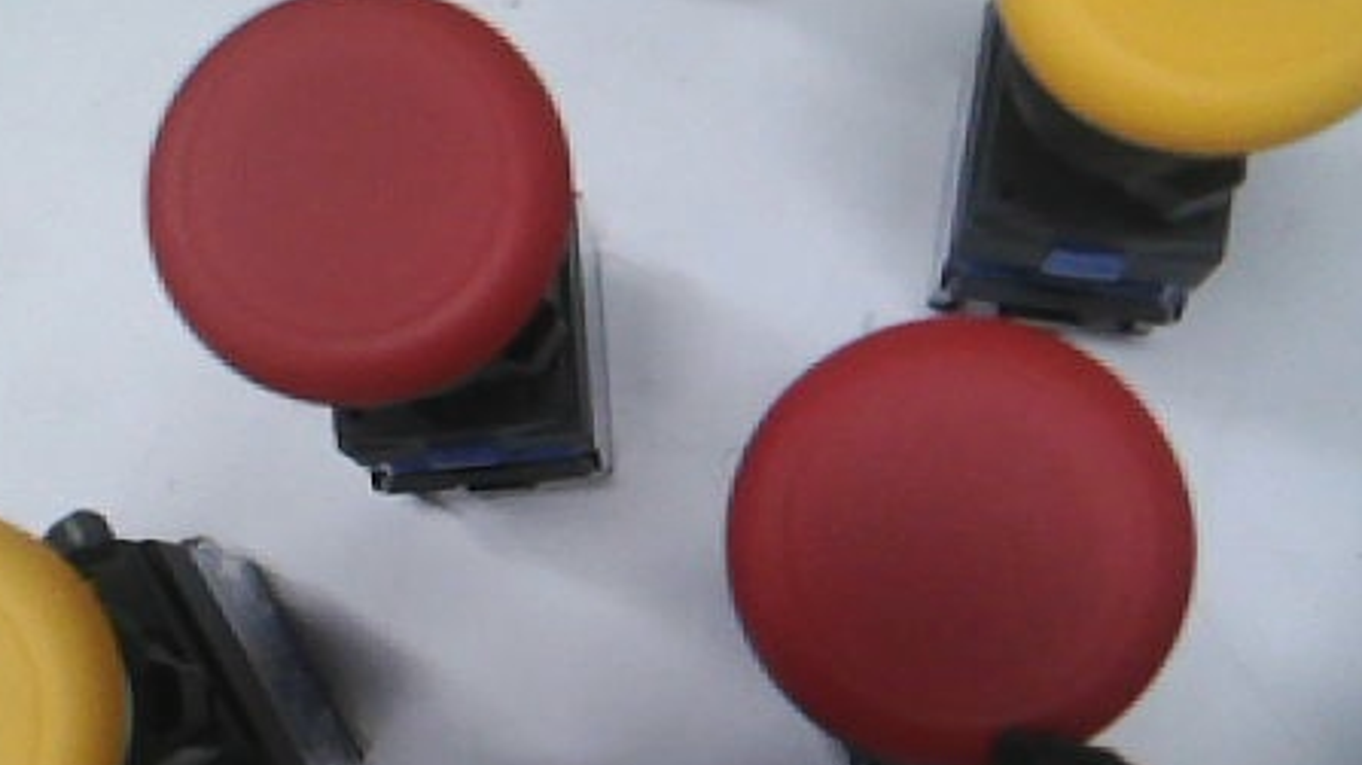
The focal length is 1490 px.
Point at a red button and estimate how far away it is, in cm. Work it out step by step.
Position in the image: (364, 205)
Edges: (251, 376), (467, 15)
Size in the image = √((467 − 251)² + (376 − 15)²) = 421 px
Actual size ≈ 3.7 cm
Distance from the camera = focal length × actual size / size in the image = 1490 × 3.7 / 421 = 13.1 cm
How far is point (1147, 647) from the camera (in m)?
0.122
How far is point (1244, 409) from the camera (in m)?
0.196
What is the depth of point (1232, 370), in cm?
19.7
